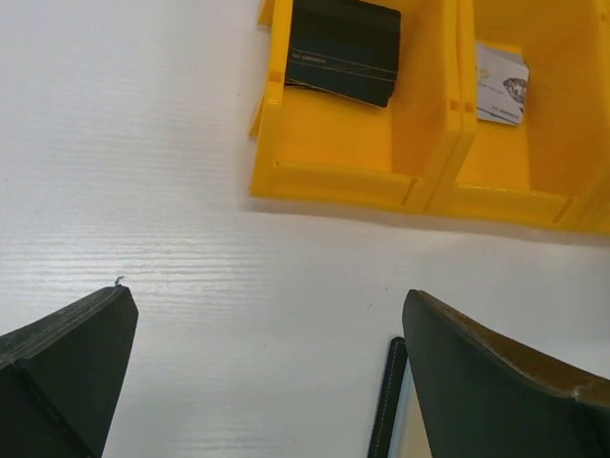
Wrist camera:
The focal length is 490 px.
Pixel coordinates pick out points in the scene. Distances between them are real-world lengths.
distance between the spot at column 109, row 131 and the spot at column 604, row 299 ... 398 mm
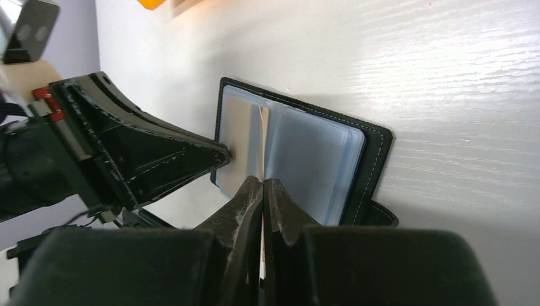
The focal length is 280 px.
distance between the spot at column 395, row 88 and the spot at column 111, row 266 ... 146 mm
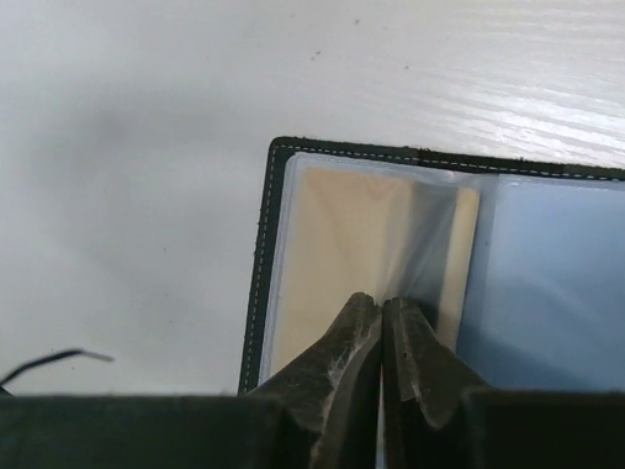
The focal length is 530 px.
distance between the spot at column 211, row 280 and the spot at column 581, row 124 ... 146 mm
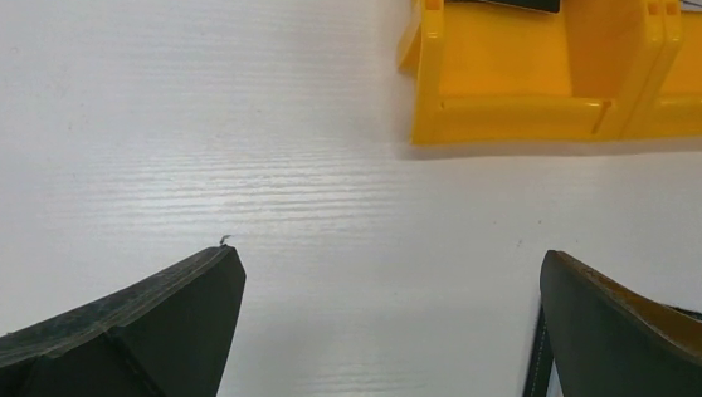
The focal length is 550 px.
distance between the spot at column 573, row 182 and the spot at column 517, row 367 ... 115 mm
